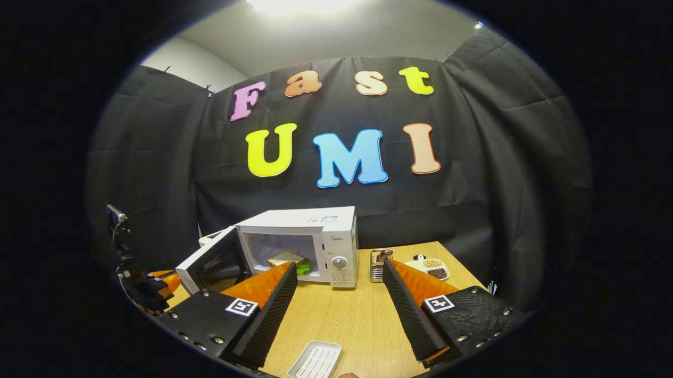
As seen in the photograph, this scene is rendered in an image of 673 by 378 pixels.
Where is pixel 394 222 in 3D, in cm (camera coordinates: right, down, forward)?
(27.7, 18.1, 76.6)

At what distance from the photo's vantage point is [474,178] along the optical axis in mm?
685

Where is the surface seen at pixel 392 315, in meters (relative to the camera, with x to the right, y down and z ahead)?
(0.137, 0.349, 0.289)

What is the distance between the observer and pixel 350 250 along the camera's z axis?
42.4 centimetres

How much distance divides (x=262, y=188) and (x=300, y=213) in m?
0.366

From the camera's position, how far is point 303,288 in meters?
0.449

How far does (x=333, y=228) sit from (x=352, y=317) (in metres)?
0.276

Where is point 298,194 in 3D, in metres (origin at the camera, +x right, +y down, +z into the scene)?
(-0.191, 0.033, 0.837)

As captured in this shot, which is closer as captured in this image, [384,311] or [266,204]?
[384,311]

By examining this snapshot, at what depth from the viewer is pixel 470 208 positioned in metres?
0.685

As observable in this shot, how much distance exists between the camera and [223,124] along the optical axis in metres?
0.899

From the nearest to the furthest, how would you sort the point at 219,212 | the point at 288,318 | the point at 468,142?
the point at 288,318 → the point at 468,142 → the point at 219,212

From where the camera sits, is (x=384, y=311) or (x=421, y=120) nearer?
(x=384, y=311)

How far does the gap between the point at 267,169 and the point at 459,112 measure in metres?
1.158

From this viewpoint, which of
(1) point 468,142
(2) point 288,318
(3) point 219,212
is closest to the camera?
(2) point 288,318

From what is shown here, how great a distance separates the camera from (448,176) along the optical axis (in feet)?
2.376

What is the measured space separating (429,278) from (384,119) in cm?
85.8

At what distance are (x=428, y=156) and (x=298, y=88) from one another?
85.9 cm

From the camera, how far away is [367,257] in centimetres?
66.0

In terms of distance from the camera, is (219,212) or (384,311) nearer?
(384,311)

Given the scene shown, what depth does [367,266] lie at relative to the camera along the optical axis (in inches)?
22.62

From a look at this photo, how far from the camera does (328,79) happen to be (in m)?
0.829

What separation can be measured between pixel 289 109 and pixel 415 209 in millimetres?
903
